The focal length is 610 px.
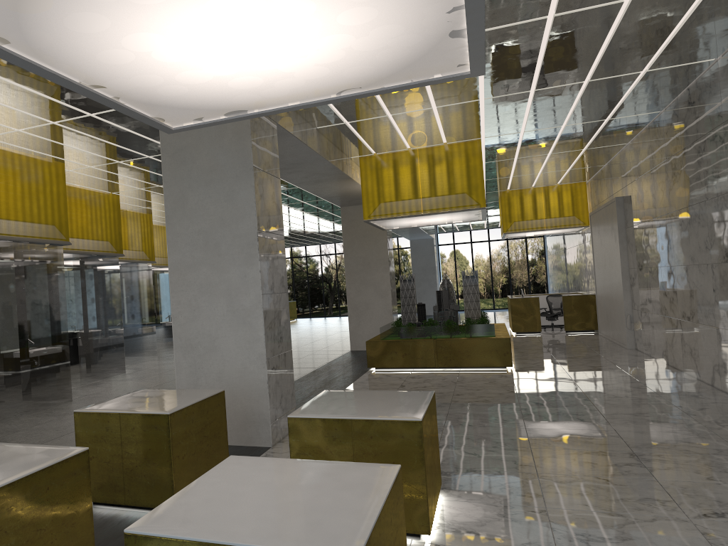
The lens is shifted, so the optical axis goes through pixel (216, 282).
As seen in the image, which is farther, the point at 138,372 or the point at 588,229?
the point at 588,229

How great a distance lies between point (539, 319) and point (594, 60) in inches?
648

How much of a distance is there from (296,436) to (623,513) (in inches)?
130

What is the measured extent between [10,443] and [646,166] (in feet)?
54.8

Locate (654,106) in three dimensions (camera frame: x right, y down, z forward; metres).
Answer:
(9.56, -3.84, 13.23)

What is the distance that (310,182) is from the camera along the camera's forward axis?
1693 centimetres

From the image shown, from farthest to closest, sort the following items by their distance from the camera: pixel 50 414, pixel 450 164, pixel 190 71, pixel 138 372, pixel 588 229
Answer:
pixel 588 229 → pixel 138 372 → pixel 450 164 → pixel 50 414 → pixel 190 71

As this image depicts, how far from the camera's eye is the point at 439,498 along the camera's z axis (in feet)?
22.0

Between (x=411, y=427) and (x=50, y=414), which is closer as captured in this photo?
(x=411, y=427)

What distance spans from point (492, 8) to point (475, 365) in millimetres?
10198

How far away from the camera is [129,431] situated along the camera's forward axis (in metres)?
6.81

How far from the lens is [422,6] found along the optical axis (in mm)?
3843

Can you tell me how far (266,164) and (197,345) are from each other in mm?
3195

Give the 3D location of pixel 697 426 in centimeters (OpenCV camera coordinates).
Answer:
(712, 214, 899)

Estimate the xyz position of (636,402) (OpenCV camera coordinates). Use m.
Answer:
(7.51, 2.16, 10.86)

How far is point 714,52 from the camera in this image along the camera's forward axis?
10.1 meters

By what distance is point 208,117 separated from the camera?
5.97 meters

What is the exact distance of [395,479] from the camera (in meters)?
3.94

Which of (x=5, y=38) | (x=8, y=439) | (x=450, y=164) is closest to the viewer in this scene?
(x=5, y=38)

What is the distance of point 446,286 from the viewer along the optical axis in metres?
19.9

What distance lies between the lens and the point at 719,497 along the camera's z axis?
624 cm

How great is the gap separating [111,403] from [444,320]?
13.4 meters

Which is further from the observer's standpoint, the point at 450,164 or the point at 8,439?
the point at 450,164
